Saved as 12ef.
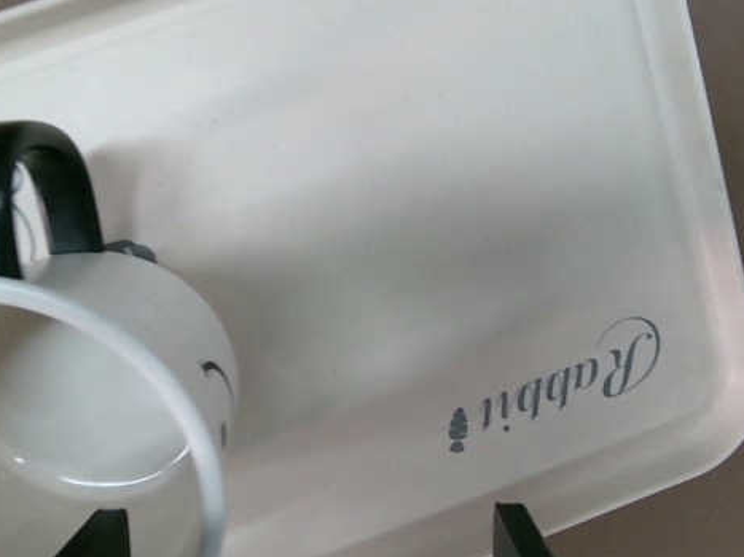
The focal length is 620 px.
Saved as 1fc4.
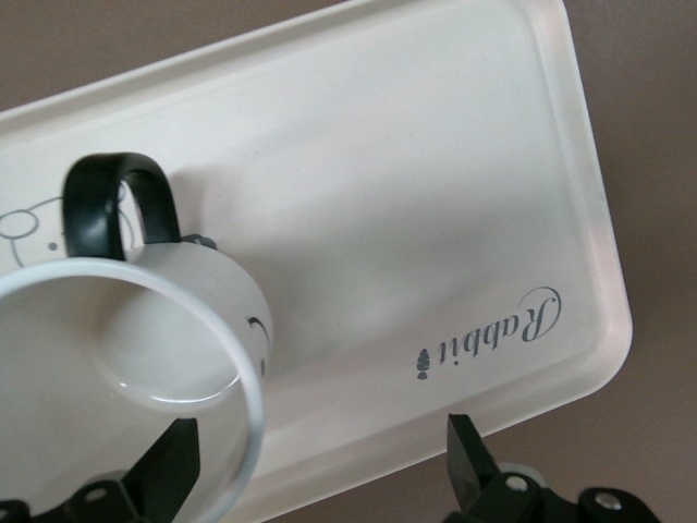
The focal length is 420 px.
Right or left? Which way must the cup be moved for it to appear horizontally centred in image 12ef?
right
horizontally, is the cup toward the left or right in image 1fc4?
left
